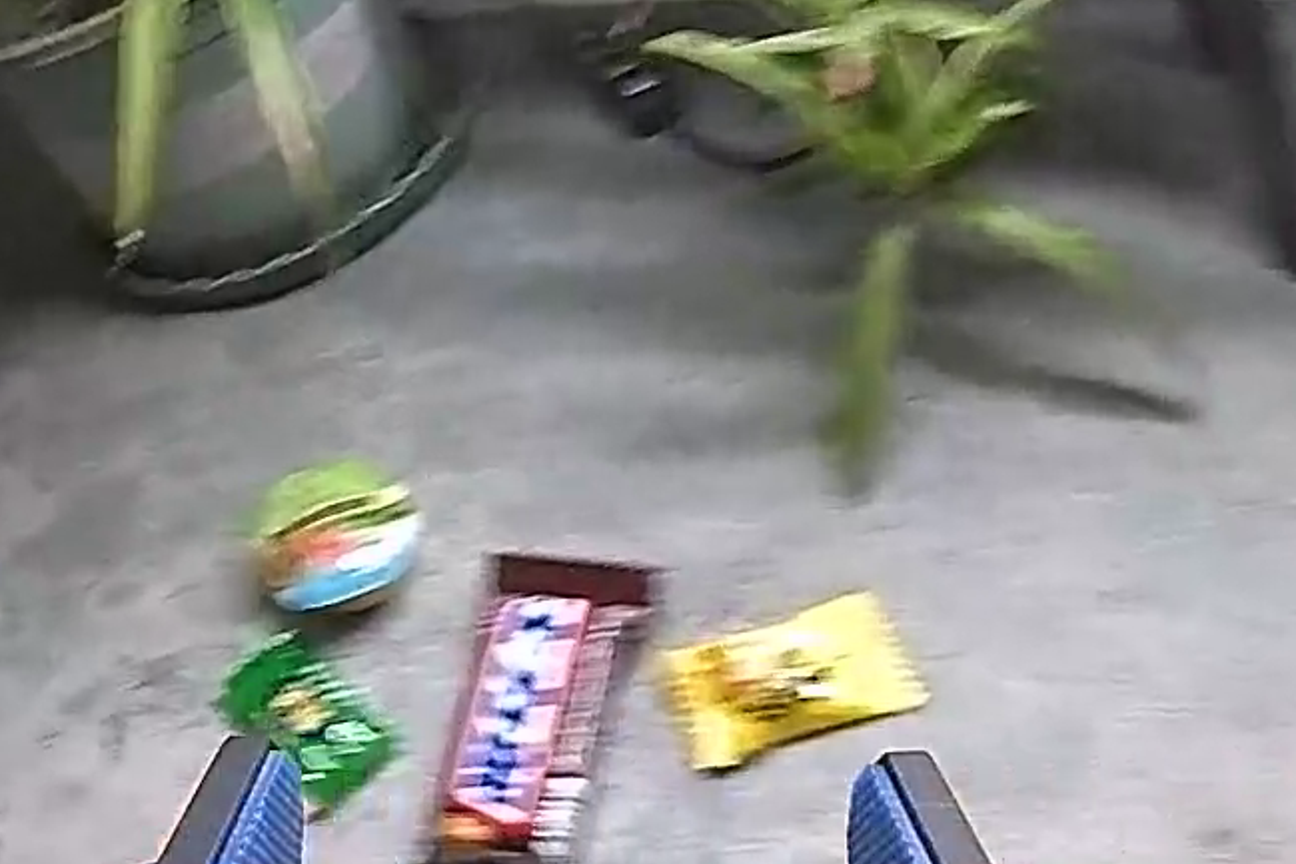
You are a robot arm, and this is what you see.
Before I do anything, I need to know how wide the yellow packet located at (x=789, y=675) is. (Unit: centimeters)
Approx. 2.6 centimeters
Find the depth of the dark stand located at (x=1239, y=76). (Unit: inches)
Approx. 10.1 inches
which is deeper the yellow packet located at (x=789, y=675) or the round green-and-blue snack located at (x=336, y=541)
The round green-and-blue snack
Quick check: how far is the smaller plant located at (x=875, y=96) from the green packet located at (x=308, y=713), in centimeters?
Approx. 19.4 centimeters
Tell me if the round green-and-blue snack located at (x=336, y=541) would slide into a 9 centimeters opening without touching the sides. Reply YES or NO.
YES
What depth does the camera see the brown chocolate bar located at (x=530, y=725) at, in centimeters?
Approx. 25.1 centimeters
